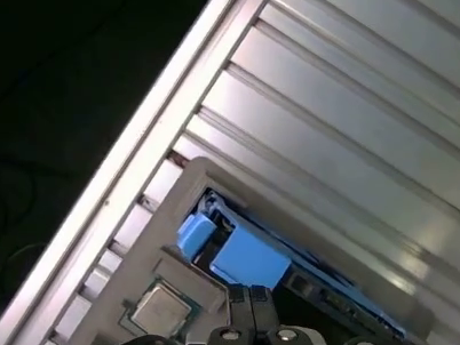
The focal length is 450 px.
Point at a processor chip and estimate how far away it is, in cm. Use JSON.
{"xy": [163, 312], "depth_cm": 31.4}
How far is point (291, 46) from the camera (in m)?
0.346
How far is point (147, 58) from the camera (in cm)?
117.6
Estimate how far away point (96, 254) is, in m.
0.334
